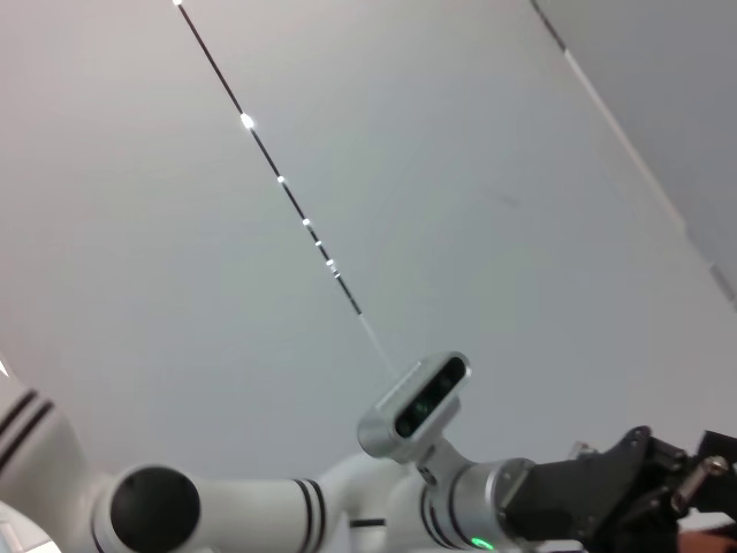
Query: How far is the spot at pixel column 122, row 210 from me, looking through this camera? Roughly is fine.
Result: 844 mm
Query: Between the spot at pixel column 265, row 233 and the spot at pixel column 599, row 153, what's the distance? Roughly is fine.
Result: 434 mm
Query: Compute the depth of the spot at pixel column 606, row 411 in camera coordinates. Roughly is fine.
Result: 847 mm
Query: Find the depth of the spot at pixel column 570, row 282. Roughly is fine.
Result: 870 mm
